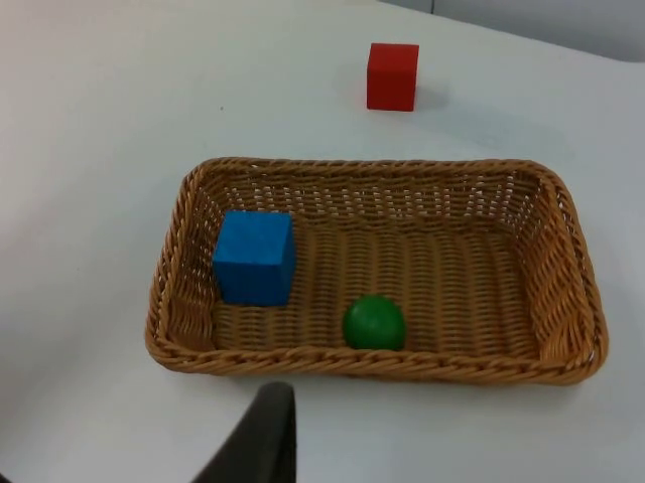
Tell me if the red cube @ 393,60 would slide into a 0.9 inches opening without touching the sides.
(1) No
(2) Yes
1

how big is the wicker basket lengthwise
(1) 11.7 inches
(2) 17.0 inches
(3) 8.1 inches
1

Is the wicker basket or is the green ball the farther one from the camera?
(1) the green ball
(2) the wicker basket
2

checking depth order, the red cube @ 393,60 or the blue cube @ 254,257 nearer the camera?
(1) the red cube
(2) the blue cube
2

